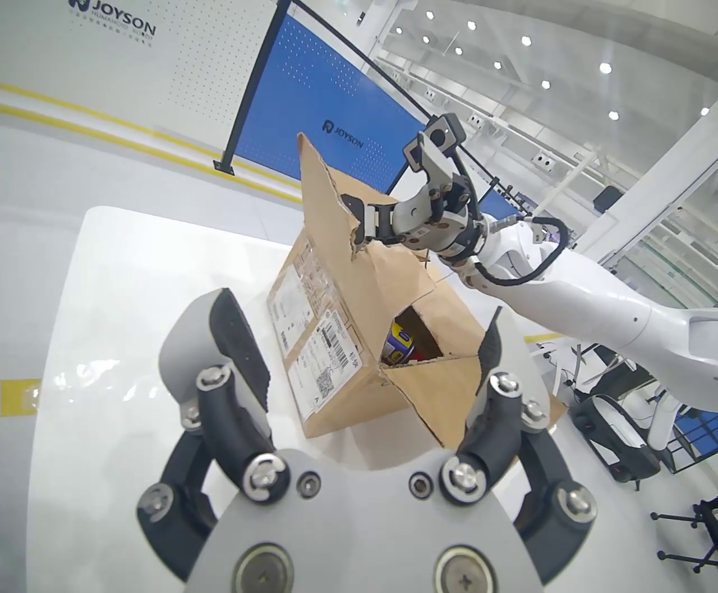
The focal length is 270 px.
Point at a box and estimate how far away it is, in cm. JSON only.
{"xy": [335, 299], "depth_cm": 30.3}
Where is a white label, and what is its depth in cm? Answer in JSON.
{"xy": [327, 361], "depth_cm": 30.2}
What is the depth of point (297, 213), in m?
2.202
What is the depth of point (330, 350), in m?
0.301
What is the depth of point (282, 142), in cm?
204.3
